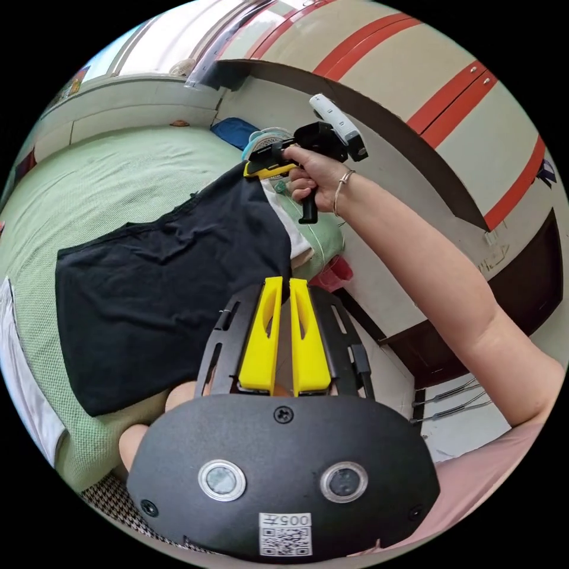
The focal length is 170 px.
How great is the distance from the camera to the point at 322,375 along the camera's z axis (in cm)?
6.5

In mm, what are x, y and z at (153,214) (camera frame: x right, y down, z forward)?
(-390, -210, 363)

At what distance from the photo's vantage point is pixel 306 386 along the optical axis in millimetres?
62

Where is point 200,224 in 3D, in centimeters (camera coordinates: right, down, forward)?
(-23.7, -17.0, 39.5)

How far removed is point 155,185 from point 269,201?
1.415 ft

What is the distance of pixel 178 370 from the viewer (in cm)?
24.5

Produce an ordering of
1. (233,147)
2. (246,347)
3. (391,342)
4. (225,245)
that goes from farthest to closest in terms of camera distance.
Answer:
(391,342)
(233,147)
(225,245)
(246,347)

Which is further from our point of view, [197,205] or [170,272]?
[197,205]

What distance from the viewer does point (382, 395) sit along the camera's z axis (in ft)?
3.595

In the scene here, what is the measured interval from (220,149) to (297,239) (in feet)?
3.091

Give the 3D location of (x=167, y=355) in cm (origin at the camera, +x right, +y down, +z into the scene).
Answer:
(-22.4, 12.7, 24.6)

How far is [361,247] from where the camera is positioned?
3.497 feet

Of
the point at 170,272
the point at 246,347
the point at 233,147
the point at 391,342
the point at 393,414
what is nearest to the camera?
the point at 393,414

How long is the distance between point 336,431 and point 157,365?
33.0 cm

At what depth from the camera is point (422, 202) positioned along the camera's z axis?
81.5 cm

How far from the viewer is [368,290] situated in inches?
46.97

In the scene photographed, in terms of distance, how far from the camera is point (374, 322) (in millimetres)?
1292

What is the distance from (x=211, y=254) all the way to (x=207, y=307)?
13.8 cm

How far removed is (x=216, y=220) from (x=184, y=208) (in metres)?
0.119

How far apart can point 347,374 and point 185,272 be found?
394 millimetres

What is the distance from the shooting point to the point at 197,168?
1.901 feet

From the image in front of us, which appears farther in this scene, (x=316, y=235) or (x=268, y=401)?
(x=316, y=235)

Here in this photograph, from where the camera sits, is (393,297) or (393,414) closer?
(393,414)
